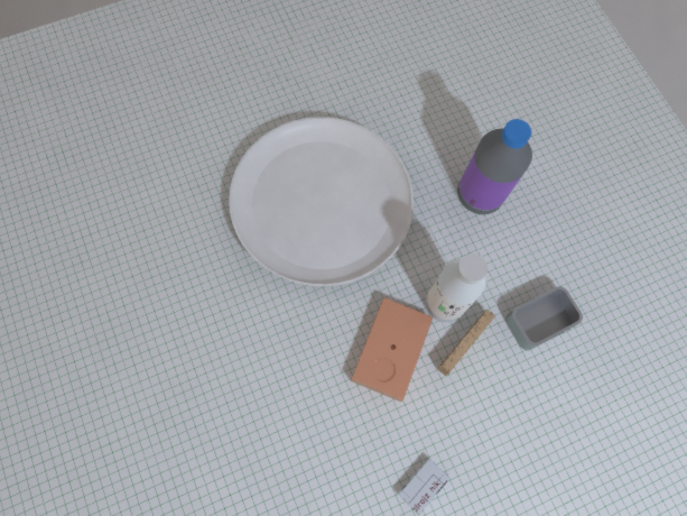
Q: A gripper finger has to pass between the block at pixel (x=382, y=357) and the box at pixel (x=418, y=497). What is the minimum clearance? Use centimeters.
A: 7 centimeters
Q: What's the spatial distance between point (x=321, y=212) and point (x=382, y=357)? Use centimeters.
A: 21 centimeters
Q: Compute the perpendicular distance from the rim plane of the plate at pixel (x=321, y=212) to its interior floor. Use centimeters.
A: 2 centimeters
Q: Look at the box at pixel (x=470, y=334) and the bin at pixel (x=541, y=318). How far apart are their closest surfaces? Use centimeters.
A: 2 centimeters
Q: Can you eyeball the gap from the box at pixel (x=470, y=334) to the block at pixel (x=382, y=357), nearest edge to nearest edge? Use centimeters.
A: 3 centimeters
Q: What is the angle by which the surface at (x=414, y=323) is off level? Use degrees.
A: 0°
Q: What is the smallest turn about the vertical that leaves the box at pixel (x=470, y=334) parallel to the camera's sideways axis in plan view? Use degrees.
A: 49°
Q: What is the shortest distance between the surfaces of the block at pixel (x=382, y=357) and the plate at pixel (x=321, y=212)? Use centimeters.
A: 3 centimeters
